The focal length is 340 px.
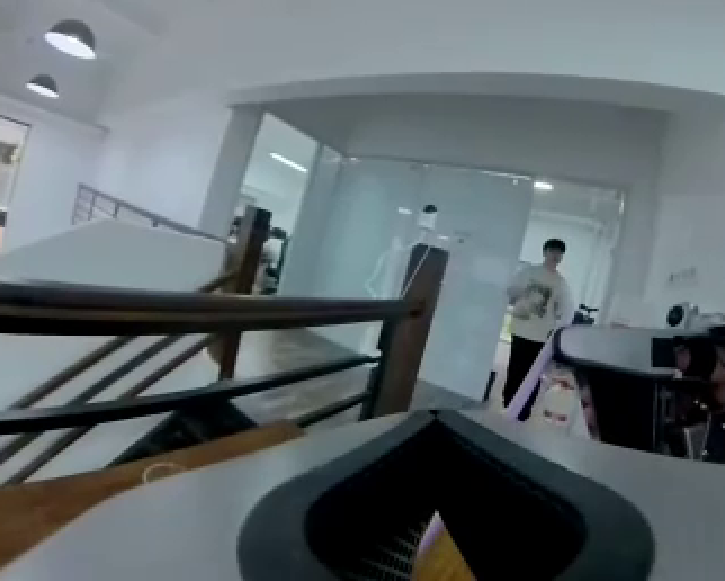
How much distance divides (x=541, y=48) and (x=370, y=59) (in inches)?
38.92

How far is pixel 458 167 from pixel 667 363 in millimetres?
3751

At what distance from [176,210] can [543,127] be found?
391.3 cm

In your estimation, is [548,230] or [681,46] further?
[548,230]

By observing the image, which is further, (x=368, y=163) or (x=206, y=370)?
(x=368, y=163)

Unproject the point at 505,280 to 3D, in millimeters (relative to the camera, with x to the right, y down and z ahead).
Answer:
(1428, -79, 3223)

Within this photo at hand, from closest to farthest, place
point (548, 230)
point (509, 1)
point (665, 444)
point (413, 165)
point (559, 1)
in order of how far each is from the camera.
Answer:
1. point (665, 444)
2. point (559, 1)
3. point (509, 1)
4. point (548, 230)
5. point (413, 165)

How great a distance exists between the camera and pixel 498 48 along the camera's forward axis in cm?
128.2

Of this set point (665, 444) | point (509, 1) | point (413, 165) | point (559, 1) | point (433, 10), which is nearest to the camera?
point (665, 444)

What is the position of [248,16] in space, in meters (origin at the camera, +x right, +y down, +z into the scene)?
(-1.177, -2.474, 2.567)

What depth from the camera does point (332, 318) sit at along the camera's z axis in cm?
111.1

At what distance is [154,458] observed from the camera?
627 millimetres

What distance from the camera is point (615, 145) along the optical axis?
8.188 feet

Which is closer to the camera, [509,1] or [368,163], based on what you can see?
[509,1]

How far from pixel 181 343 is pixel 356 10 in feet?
8.292

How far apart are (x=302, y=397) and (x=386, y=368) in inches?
58.75

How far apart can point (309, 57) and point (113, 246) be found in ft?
5.603

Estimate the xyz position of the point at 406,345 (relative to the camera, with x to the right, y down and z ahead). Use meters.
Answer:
(0.203, 0.265, 1.613)

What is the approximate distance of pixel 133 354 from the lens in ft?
6.712

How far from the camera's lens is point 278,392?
8.960 feet

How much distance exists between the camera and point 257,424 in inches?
86.36

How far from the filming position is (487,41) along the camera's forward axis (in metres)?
1.316

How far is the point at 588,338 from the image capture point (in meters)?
0.191
